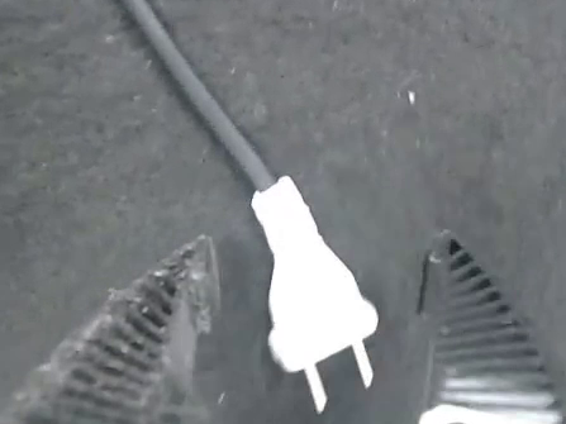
Query: At what distance from the camera does the black table at pixel (502, 38) appear? Tell me briefly.
Result: 14.0 centimetres, roughly.
Query: At what distance from the camera does pixel (403, 242) appear? Tell me briefly.
Result: 14.5 centimetres, roughly.
Query: At what distance from the camera does the white plug at pixel (315, 303) appear? Tell me briefly.
Result: 12.6 centimetres, roughly.
Query: At what distance from the camera does pixel (374, 351) appear? Tell me briefly.
Result: 14.9 centimetres, roughly.
Query: At what distance from the camera does pixel (152, 203) appear? Tell me briefly.
Result: 12.8 centimetres, roughly.
Query: At what distance from the camera does pixel (360, 44) appear? Tell me briefly.
Result: 13.2 centimetres, roughly.
